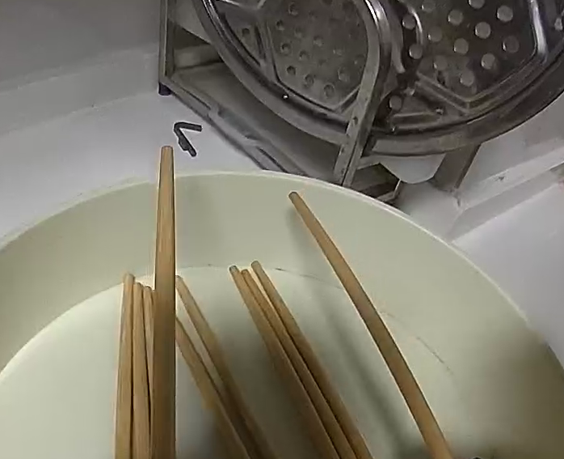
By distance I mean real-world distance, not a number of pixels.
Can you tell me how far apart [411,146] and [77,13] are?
0.914 ft

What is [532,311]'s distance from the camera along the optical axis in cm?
35.4

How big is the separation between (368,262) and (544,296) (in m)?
0.21

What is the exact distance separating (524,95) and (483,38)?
36 mm

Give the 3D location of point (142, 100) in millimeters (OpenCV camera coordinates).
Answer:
(-120, -122, 434)

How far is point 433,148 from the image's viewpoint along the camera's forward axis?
27.2 cm

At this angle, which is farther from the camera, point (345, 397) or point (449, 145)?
point (449, 145)

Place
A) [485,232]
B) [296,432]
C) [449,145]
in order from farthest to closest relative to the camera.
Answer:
[485,232]
[449,145]
[296,432]

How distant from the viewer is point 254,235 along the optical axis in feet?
0.86

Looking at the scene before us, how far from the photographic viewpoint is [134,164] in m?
0.37

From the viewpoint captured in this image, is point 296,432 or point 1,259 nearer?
point 1,259

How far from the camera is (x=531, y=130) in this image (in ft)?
1.28

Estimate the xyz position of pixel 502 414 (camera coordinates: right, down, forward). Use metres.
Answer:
(0.120, 0.086, 0.229)

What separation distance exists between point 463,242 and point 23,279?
32.1 centimetres

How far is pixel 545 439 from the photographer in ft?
0.67

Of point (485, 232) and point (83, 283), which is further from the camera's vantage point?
point (485, 232)

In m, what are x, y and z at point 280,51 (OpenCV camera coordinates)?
(0.005, -0.125, 0.333)

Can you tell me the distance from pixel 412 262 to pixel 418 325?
37 mm

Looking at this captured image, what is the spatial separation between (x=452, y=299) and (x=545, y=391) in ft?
0.22

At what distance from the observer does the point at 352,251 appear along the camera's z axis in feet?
0.87

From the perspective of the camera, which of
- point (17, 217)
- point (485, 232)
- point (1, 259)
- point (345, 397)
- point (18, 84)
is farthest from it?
point (485, 232)

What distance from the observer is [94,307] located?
0.758ft

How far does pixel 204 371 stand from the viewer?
218mm
